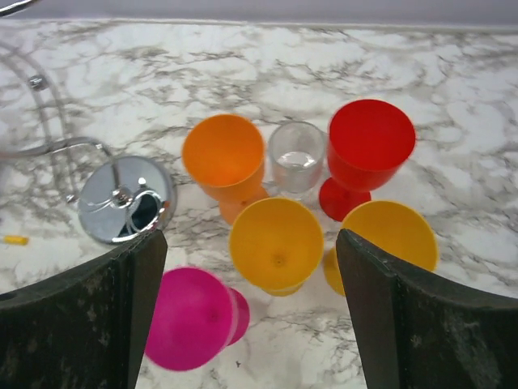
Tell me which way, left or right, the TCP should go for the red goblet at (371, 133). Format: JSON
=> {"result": "right"}
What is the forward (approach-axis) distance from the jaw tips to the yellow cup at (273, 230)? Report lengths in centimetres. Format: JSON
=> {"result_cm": 10.5}
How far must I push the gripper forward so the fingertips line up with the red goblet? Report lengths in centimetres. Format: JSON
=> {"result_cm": 18.5}
